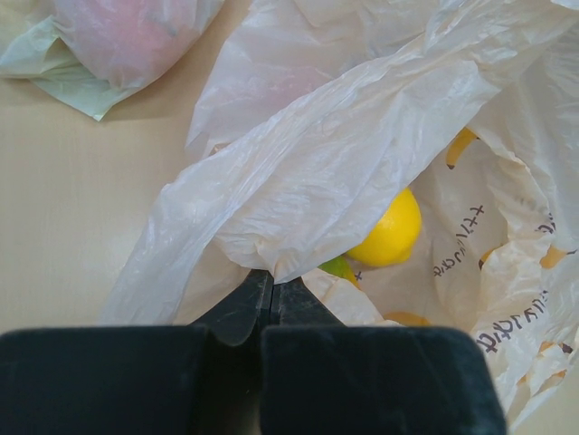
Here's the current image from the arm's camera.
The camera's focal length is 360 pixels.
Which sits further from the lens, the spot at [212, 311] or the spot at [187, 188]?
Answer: spot at [187, 188]
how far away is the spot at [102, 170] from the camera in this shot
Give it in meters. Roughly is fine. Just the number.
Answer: 0.27
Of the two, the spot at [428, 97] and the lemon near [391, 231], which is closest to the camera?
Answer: spot at [428, 97]
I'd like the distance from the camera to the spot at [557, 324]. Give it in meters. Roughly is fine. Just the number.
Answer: 0.19
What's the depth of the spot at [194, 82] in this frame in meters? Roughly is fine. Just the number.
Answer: 0.29
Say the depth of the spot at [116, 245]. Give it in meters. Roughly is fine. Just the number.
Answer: 0.26
